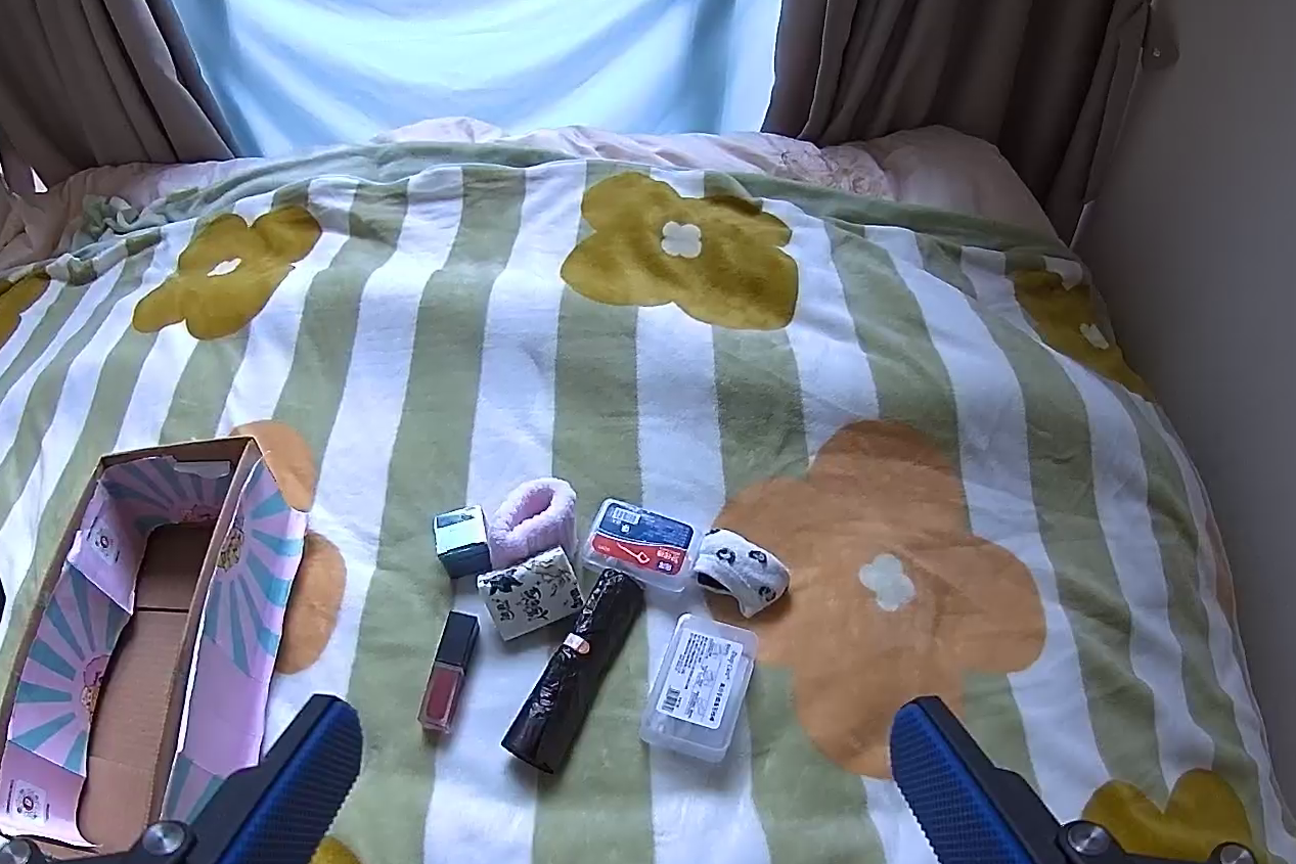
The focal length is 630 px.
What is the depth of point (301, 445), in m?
0.510
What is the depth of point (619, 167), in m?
0.681
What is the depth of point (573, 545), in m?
0.450
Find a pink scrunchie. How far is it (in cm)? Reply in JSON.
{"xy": [533, 520], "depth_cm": 42.6}
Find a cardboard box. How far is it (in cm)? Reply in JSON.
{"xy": [152, 636], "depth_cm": 39.8}
